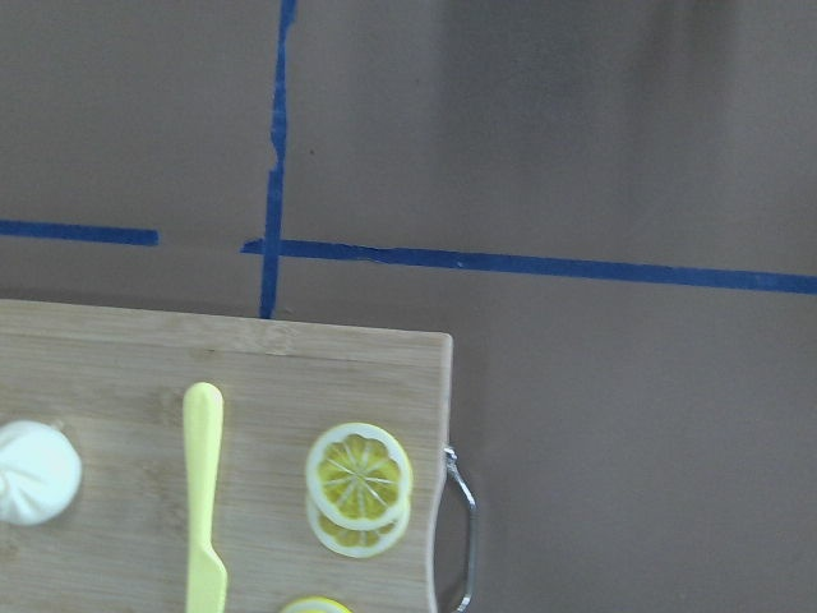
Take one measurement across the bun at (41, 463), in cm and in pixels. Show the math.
Real size ~ 5.7 cm
Edges: (41, 423), (41, 522)
Size in pixels = 522 - 423 = 99 px
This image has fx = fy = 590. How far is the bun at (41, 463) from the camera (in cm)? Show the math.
Depth = focal length * real size / size in pixels = 590 * 5.7 / 99 = 34.0 cm
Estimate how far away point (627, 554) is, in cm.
33.4
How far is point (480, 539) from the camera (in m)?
0.342
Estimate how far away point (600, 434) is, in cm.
33.4
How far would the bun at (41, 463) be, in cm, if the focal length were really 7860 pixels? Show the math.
Depth = focal length * real size / size in pixels = 7860 * 5.7 / 99 = 452.5 cm
